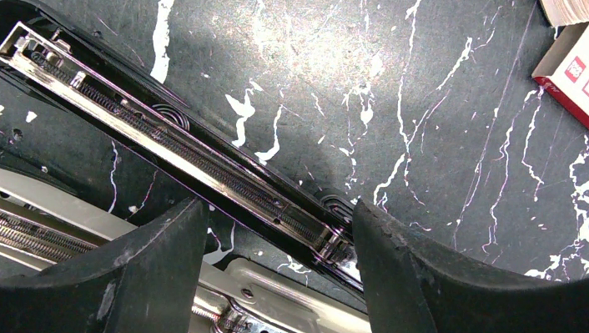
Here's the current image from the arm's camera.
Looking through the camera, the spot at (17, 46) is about 12.0 centimeters away.
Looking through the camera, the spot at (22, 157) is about 13.9 centimeters away.
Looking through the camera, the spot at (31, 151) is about 13.9 centimeters away.
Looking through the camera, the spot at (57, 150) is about 14.1 centimeters away.
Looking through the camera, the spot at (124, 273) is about 7.5 centimeters away.
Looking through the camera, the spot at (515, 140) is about 18.8 centimeters away.
